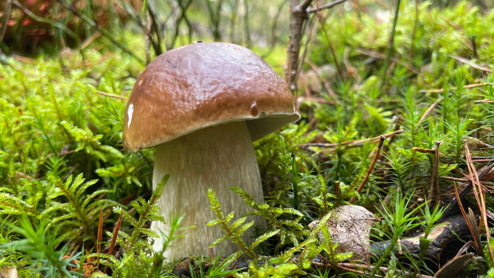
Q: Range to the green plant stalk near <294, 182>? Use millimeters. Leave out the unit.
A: 186
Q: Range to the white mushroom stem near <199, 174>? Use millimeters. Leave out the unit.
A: 178
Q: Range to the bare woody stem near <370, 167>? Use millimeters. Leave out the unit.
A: 182
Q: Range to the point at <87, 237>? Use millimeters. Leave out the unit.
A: 191
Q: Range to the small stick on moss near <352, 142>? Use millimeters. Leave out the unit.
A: 222
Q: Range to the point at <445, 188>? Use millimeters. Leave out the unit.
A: 171
